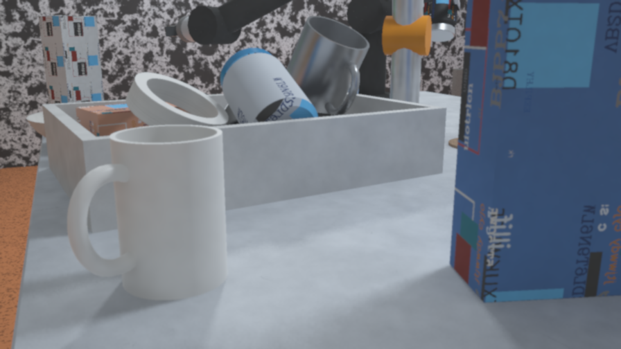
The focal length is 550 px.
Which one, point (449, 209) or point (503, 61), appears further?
point (449, 209)

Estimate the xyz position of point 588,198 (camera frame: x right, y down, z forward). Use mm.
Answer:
(159, 14, 317)

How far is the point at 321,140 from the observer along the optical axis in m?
0.535

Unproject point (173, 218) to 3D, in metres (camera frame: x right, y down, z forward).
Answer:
(-0.079, 0.025, 0.318)

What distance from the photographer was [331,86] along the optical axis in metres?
0.664

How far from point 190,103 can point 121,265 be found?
0.992ft

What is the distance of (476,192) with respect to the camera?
332 millimetres

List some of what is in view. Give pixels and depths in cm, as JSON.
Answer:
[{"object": "mug", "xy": [328, 64], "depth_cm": 64.6}, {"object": "box", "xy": [71, 58], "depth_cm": 92.1}, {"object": "jar", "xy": [262, 88], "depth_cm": 54.1}]

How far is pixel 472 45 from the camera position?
1.090 feet

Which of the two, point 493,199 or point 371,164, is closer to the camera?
point 493,199

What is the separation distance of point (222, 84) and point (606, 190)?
39.8 cm

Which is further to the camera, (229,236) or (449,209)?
(449,209)

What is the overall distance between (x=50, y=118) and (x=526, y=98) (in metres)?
0.484

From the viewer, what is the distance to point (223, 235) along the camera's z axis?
1.146 ft

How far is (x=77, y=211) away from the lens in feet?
0.957

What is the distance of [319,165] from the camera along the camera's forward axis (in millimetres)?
540

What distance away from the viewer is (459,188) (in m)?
0.358

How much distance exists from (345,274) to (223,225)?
0.087 meters
